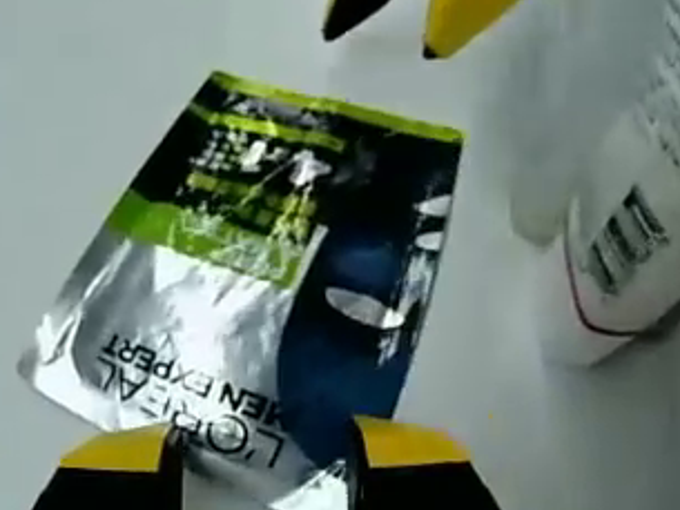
camera range to pixel x=340, y=410: 133 millimetres
range to pixel x=603, y=223: 100 millimetres
pixel x=183, y=241 distance from viewpoint: 162 millimetres
pixel x=157, y=457 camera range: 86 millimetres
nearer of pixel x=344, y=373 and pixel x=346, y=475: Pixel x=346, y=475
distance from camera to pixel x=643, y=223: 86 millimetres
